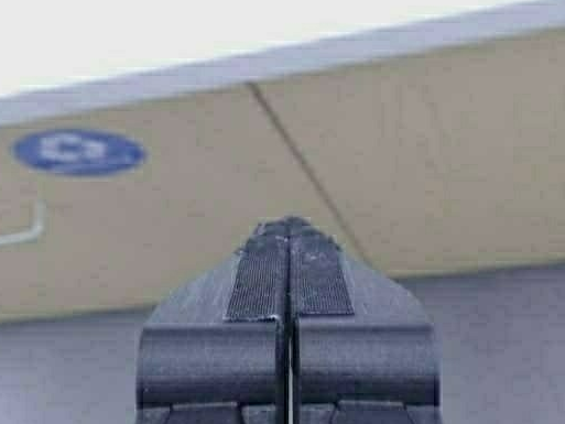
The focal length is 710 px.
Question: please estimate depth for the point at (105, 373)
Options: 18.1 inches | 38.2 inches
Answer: 38.2 inches

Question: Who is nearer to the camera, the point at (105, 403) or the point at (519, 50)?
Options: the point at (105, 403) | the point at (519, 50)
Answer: the point at (519, 50)

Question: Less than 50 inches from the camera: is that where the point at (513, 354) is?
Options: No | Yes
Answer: Yes

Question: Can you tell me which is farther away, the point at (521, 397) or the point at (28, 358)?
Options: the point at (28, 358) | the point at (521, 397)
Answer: the point at (28, 358)

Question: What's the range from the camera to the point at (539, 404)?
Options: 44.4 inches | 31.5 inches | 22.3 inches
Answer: 31.5 inches

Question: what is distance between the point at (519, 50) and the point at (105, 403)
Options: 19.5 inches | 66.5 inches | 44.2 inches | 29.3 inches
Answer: 29.3 inches

